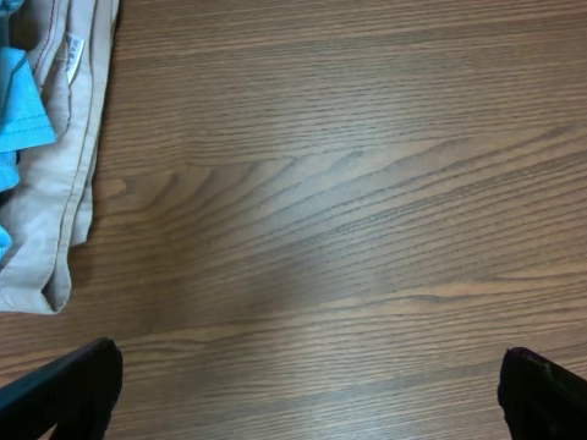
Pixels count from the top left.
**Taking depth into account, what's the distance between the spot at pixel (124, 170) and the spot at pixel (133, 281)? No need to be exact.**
From the spot at pixel (124, 170) to the spot at pixel (133, 281) it is 9 cm.

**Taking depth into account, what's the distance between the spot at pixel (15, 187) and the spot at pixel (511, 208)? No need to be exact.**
From the spot at pixel (15, 187) to the spot at pixel (511, 208) it is 37 cm.

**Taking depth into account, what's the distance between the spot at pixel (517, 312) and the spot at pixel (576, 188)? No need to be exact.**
From the spot at pixel (517, 312) to the spot at pixel (576, 188) it is 12 cm.

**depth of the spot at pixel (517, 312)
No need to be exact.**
The z-distance from the camera to the spot at pixel (517, 312) is 33 cm.

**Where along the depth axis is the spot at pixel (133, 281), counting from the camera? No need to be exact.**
From the lens, the spot at pixel (133, 281) is about 31 cm away.

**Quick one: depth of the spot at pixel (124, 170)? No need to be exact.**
The spot at pixel (124, 170) sits 31 cm from the camera.

